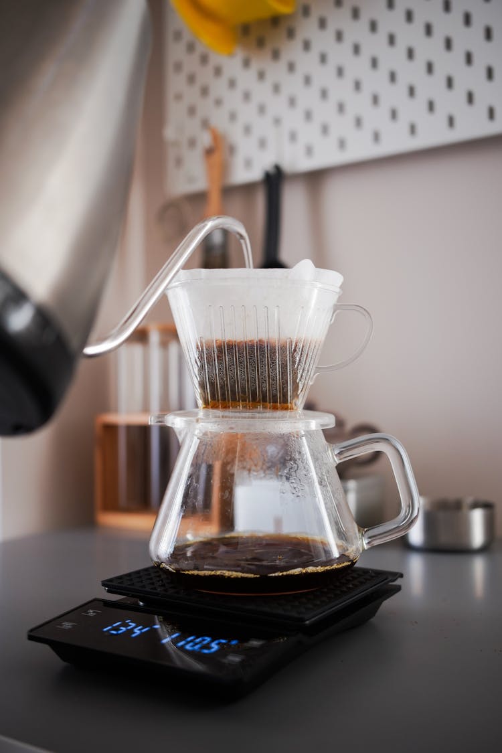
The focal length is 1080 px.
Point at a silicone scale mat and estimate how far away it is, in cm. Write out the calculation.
Location: (253, 606)
Opposite edges: (102, 583), (399, 577)
Apparent size = sqrt((399 - 102)^2 + (583 - 577)^2) = 297 px
Real size ≈ 14.5 cm
Distance from the camera = focal length * real size / apparent size = 1080 * 14.5 / 297 = 52.7 cm
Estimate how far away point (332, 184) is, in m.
0.982
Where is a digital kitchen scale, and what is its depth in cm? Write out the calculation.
Location: (209, 628)
Opposite edges: (31, 638), (398, 590)
Apparent size = sqrt((398 - 31)^2 + (638 - 590)^2) = 370 px
Real size ≈ 17.3 cm
Distance from the camera = focal length * real size / apparent size = 1080 * 17.3 / 370 = 50.5 cm
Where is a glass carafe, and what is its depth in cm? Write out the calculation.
Location: (265, 501)
Opposite edges: (158, 513), (416, 490)
Apparent size = sqrt((416 - 158)^2 + (513 - 490)^2) = 259 px
Real size ≈ 13.3 cm
Distance from the camera = focal length * real size / apparent size = 1080 * 13.3 / 259 = 55.5 cm
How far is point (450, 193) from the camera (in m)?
0.911
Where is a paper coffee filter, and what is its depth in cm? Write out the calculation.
Location: (268, 274)
Opposite edges: (176, 276), (342, 276)
Apparent size = 342 - 176 = 166 px
Real size ≈ 8.3 cm
Distance from the camera = focal length * real size / apparent size = 1080 * 8.3 / 166 = 54.0 cm
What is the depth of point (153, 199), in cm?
112.4
